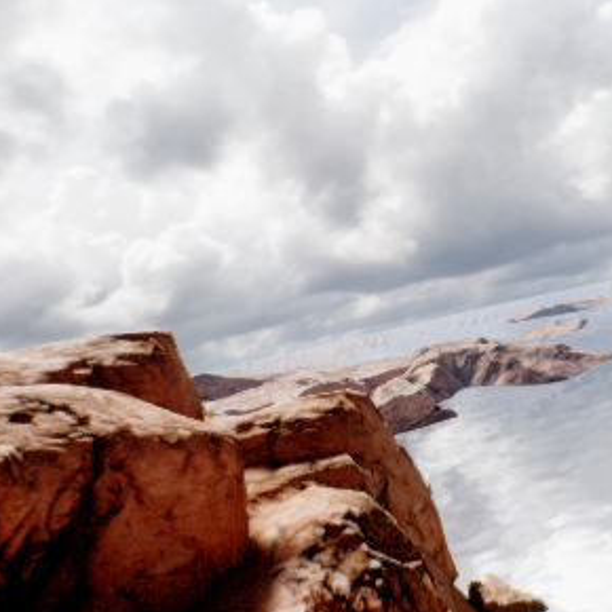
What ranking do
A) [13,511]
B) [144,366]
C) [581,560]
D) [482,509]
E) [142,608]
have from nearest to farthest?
[13,511], [142,608], [144,366], [581,560], [482,509]

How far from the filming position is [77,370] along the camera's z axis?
139ft

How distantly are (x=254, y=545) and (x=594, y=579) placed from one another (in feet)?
103

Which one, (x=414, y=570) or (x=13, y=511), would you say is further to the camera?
(x=414, y=570)

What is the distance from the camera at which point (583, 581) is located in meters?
52.6

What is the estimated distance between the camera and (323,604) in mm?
32052

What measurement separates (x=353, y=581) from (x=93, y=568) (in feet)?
40.1

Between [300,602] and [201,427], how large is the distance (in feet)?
38.7

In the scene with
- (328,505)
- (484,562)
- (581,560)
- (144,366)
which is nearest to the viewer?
(328,505)

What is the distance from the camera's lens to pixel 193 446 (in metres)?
37.5

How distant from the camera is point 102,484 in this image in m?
34.1

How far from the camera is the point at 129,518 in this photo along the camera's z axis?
3441 centimetres

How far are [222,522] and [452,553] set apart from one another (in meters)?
37.5

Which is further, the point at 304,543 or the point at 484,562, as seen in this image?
the point at 484,562

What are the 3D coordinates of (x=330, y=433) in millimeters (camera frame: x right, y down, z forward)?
(2412, 10853, 56059)

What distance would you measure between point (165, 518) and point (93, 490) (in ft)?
12.3

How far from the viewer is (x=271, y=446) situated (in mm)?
55095

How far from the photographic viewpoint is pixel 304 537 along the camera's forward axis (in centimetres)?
3656

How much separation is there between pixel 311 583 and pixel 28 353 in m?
23.1

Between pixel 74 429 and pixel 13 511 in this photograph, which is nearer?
pixel 13 511

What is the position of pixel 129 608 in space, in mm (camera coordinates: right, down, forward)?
(-7996, 14571, 33604)

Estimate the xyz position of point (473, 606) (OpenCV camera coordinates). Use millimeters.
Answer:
(13212, 23672, 50141)

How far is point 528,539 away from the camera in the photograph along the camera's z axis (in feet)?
210
